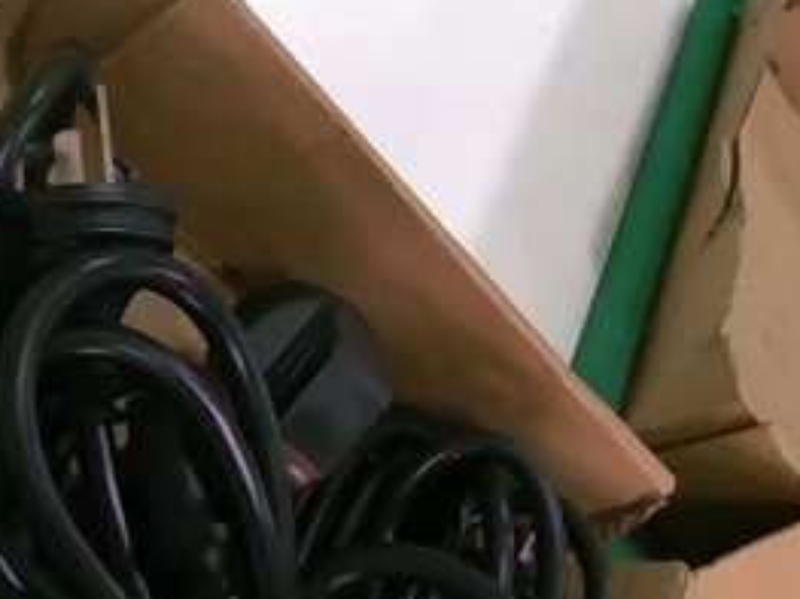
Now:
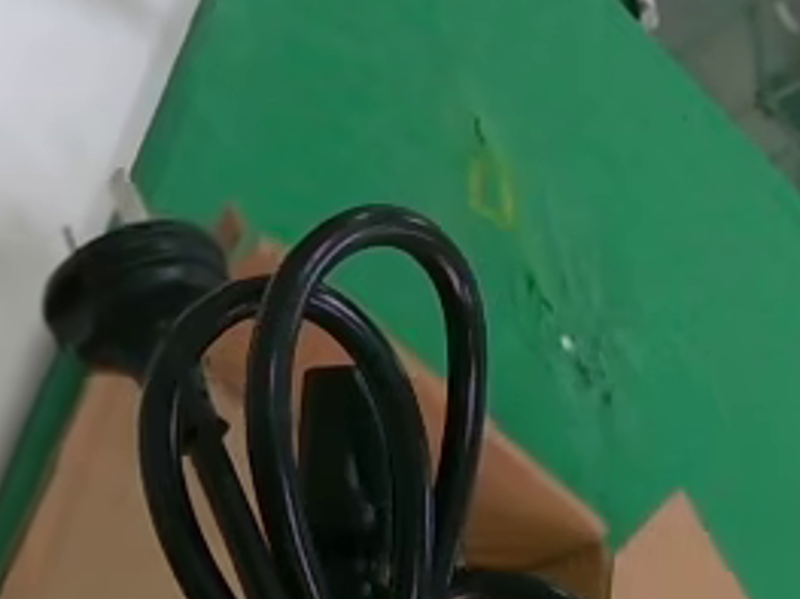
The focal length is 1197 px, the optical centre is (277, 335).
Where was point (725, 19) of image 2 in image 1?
out of view
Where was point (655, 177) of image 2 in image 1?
out of view
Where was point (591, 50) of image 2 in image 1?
out of view
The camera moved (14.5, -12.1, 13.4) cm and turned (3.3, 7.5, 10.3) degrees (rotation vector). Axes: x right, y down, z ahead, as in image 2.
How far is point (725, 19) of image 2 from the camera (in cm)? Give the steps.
Same point in image 1: out of view, so can't triangulate
Estimated depth ≈ 372.3 cm
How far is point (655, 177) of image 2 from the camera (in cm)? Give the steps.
Same point in image 1: out of view, so can't triangulate
Estimated depth ≈ 71.9 cm
